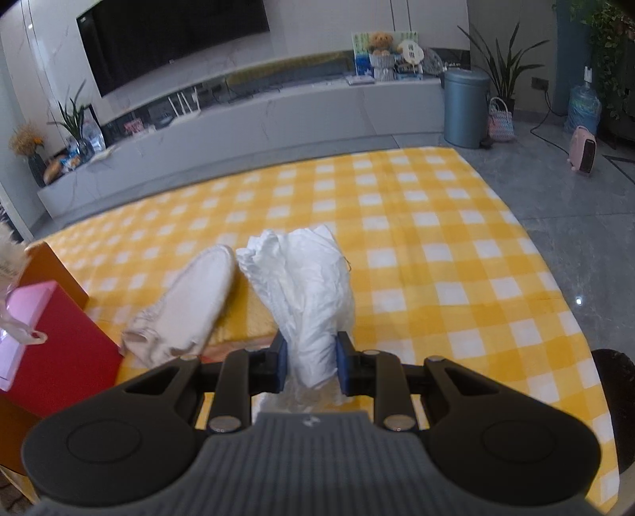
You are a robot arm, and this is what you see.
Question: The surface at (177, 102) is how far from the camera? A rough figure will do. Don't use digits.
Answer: One hundred fifty-two centimetres

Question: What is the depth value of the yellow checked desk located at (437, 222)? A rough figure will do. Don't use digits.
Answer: Thirty-three centimetres

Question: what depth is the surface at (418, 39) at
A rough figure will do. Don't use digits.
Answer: One hundred twenty-six centimetres

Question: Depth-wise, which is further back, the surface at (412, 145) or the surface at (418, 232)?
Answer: The surface at (412, 145)

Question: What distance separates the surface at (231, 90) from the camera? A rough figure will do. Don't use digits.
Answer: One hundred fifty-four centimetres

